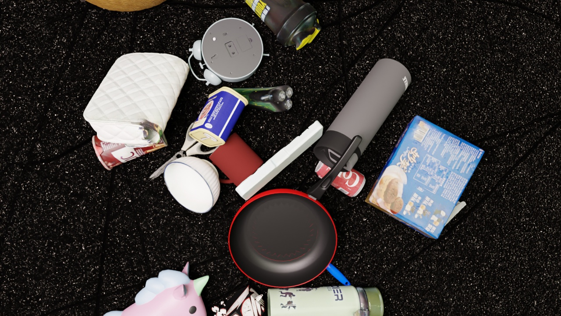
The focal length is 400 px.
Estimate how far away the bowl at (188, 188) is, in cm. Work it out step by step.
Edges: (193, 156), (193, 212)
Physical size across the line of sight ≈ 10.9 cm
Size in the image = 212 - 156 = 56 px
Distance from the camera = focal length * physical size / size in the image = 400 * 10.9 / 56 = 77.9 cm
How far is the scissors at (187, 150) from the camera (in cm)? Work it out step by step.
Edges: (149, 177), (216, 148)
Physical size across the line of sight ≈ 15.0 cm
Size in the image = sqrt((216 - 149)^2 + (177 - 148)^2) = 73 px
Distance from the camera = focal length * physical size / size in the image = 400 * 15.0 / 73 = 82.2 cm
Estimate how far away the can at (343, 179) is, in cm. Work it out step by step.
Edges: (318, 162), (361, 189)
Physical size across the line of sight ≈ 10.7 cm
Size in the image = sqrt((361 - 318)^2 + (189 - 162)^2) = 51 px
Distance from the camera = focal length * physical size / size in the image = 400 * 10.7 / 51 = 83.9 cm
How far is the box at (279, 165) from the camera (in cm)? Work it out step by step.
Edges: (239, 195), (321, 124)
Physical size across the line of sight ≈ 21.1 cm
Size in the image = sqrt((321 - 239)^2 + (195 - 124)^2) = 108 px
Distance from the camera = focal length * physical size / size in the image = 400 * 21.1 / 108 = 78.1 cm
